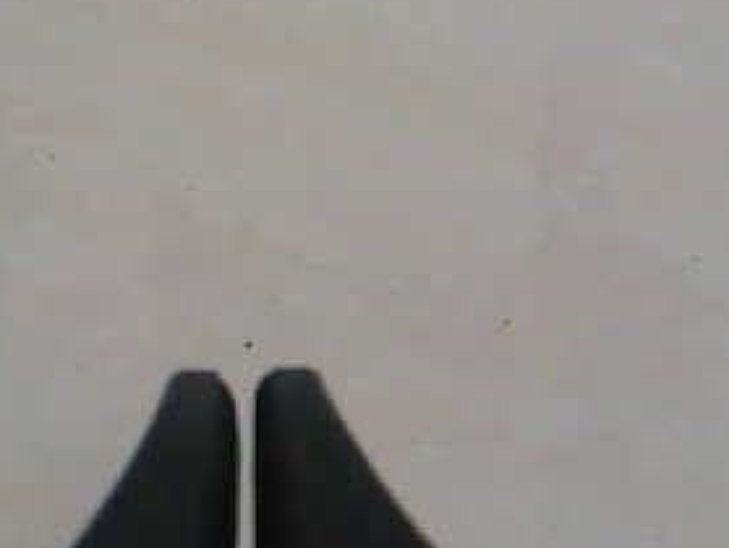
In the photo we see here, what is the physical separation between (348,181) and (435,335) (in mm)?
69

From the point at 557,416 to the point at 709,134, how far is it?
0.143m

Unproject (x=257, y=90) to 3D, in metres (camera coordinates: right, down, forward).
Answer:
(-0.043, -0.074, 0.512)

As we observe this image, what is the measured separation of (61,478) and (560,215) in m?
0.216

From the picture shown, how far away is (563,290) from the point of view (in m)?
0.507

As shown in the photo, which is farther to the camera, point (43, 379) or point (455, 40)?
point (455, 40)

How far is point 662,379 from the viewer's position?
0.501 m

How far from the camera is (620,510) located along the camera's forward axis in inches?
18.90

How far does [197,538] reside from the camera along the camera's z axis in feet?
0.289

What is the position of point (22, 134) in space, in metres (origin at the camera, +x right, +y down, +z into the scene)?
(-0.132, -0.053, 0.485)

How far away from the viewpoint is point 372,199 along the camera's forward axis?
50.4cm

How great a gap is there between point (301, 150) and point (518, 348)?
4.40 inches

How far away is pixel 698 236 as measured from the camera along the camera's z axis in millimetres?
527

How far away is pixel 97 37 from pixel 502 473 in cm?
22.8

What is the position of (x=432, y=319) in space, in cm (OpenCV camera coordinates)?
(2.5, 1.7, 49.2)

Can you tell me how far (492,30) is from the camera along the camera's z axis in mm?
544

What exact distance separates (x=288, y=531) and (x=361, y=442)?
0.380 meters

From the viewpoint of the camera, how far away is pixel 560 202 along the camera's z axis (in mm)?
520

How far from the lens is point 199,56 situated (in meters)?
0.512
